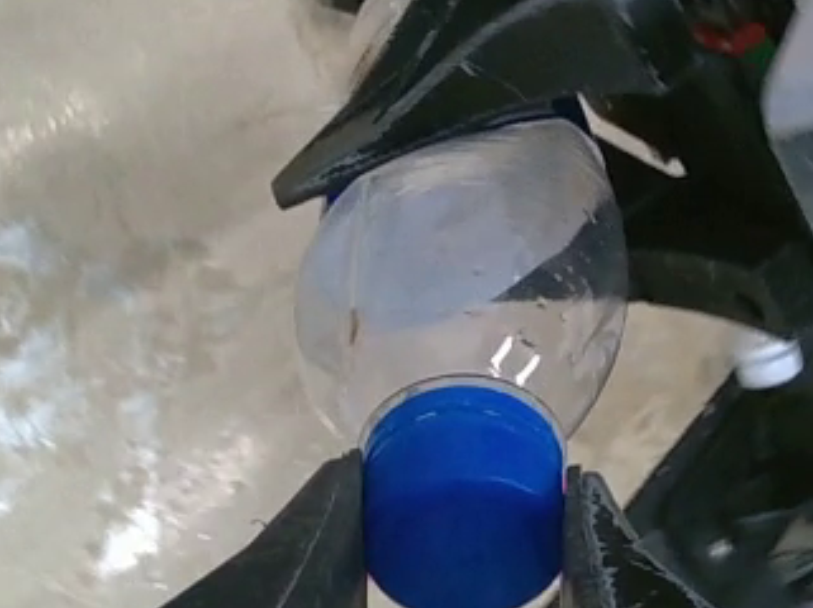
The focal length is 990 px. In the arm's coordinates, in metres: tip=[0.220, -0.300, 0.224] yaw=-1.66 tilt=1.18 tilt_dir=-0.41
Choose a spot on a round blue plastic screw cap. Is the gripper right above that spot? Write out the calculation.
Round blue plastic screw cap: at (464, 459)
Spot straight below the gripper: (68, 511)
Gap right in the image: about -0.008 m (measured parallel to the ground, though from here the point appears right of the landing spot)
Gap up in the image: about 0.001 m
Image right, in the arm's axes = (cos(yaw), sin(yaw)) = (cos(-1.66), sin(-1.66)) = (-0.089, -0.996)
Image up, in the arm's axes = (-sin(yaw), cos(yaw)) = (0.996, -0.089)
Move = gap right * image right + gap up * image up = -0.008 * (-0.089, -0.996) + 0.001 * (0.996, -0.089) = (0.002, 0.008) m
Goal = tip + move = (0.220, -0.300) + (0.002, 0.008) = (0.222, -0.292) m
Distance to move = sqrt(0.002^2 + 0.008^2) = 0.008 m
Lined up (within 0.02 m)? 0.008 < 0.02, so yes
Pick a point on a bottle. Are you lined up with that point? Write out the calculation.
Bottle: at (459, 305)
Spot straight below the gripper: (68, 511)
Gap right in the image: about 0.007 m
Gap up in the image: about 0.030 m
Image right, in the arm's axes = (cos(yaw), sin(yaw)) = (cos(-1.66), sin(-1.66)) = (-0.089, -0.996)
Image up, in the arm's axes = (-sin(yaw), cos(yaw)) = (0.996, -0.089)
Move = gap right * image right + gap up * image up = 0.007 * (-0.089, -0.996) + 0.030 * (0.996, -0.089) = (0.029, -0.010) m
Goal = tip + move = (0.220, -0.300) + (0.029, -0.010) = (0.249, -0.310) m
Distance to move = sqrt(0.029^2 + (-0.010)^2) = 0.031 m
Lined up (within 0.02 m)? 0.031 >= 0.02, so no
